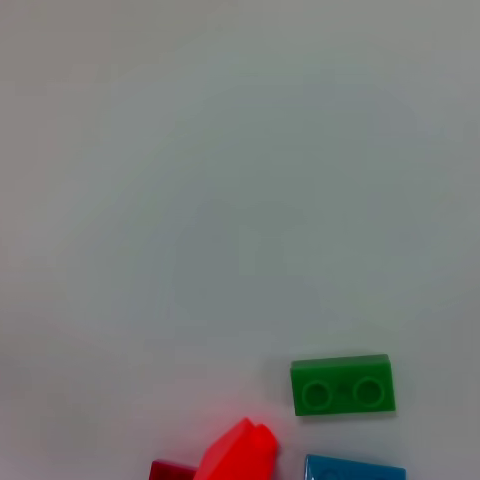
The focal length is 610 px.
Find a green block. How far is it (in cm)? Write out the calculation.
Pixel: (346, 384)
Endpoints: (293, 389), (392, 382)
Apparent size = sqrt((392 - 293)^2 + (389 - 382)^2) = 99 px
True size ≈ 3.1 cm
Distance from the camera = focal length * true size / apparent size = 610 * 3.1 / 99 = 19.1 cm
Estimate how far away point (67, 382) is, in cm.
21.4
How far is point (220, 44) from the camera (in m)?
0.196
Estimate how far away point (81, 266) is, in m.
0.210
